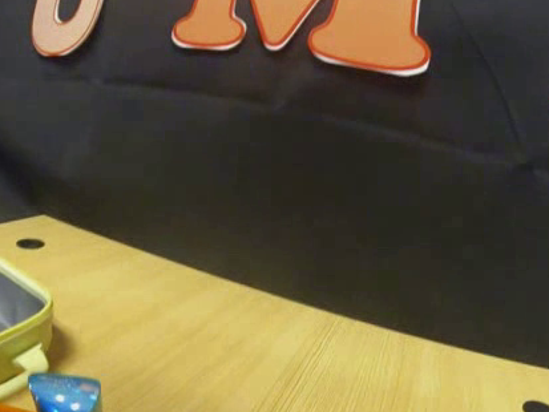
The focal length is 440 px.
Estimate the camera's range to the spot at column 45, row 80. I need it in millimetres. 723mm
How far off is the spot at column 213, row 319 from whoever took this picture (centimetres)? 54.2cm
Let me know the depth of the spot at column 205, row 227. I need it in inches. 26.6in
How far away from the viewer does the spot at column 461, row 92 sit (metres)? 0.494m
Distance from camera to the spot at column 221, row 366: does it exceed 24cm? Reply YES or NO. YES
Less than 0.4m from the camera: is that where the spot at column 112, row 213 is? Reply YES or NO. NO
